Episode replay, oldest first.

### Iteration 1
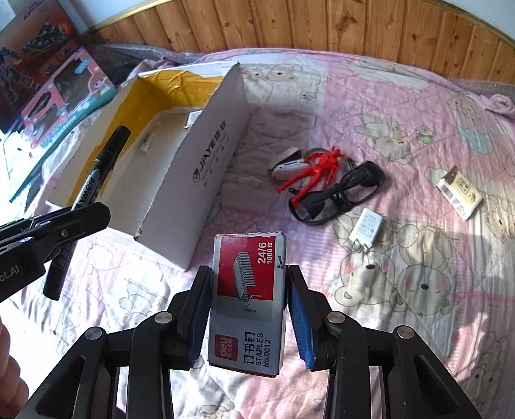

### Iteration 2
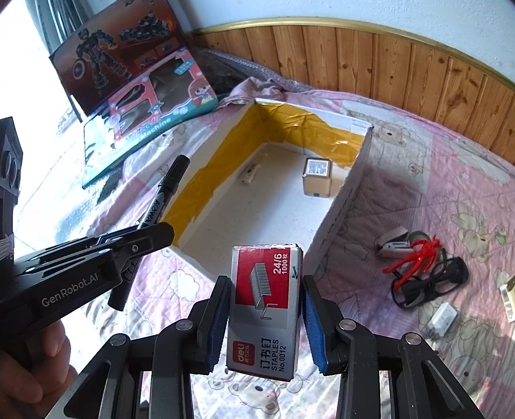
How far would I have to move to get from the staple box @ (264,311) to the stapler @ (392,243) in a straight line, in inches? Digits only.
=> 11.0
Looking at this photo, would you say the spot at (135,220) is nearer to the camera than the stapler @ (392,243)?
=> no
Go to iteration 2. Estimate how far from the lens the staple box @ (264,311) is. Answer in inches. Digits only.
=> 4.0
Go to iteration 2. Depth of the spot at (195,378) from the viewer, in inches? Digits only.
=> 10.2
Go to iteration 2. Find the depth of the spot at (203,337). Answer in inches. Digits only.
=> 2.8
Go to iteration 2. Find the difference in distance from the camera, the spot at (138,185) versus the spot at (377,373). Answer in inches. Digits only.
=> 17.8
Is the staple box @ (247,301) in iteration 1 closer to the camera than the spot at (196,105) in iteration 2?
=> yes
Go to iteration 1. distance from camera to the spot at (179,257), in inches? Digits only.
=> 11.0
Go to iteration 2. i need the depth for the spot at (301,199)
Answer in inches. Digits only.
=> 15.5
